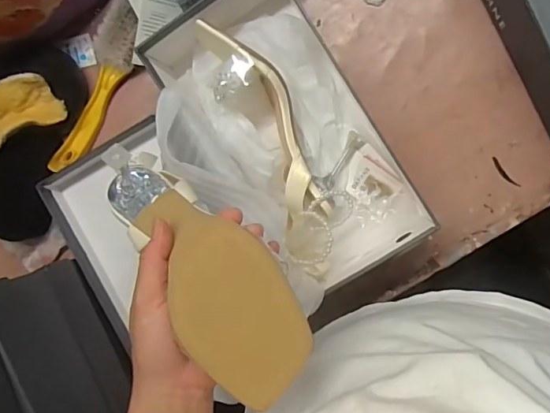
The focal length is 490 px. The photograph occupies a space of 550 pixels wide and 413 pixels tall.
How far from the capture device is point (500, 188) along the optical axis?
1.672 ft

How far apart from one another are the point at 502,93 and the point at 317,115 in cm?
19.2

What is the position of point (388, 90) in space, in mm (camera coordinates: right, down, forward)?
(123, -125, 523)

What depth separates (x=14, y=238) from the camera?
1.932 ft

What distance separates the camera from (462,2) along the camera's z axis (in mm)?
505

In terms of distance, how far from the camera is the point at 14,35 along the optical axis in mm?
552

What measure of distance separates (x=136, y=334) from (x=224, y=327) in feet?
0.217

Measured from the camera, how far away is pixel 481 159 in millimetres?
511

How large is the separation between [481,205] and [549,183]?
7.0cm

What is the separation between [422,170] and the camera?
526 millimetres

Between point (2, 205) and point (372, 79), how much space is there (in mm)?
434

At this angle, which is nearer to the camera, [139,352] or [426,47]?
[139,352]

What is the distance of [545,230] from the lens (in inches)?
44.68

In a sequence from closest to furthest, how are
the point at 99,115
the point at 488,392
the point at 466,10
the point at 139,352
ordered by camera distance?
the point at 488,392 → the point at 139,352 → the point at 466,10 → the point at 99,115

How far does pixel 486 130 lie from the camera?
0.508 m

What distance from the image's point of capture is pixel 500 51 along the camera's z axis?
19.55 inches

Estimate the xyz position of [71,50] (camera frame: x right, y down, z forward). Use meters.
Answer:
(-0.233, -0.180, 0.579)

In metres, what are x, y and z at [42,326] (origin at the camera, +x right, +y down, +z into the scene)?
(-0.216, 0.112, 0.471)

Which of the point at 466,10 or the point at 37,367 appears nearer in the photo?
the point at 37,367

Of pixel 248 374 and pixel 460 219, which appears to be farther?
pixel 460 219

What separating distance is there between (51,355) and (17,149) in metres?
0.236

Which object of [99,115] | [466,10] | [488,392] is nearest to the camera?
[488,392]

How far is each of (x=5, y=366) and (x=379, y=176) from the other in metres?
0.385
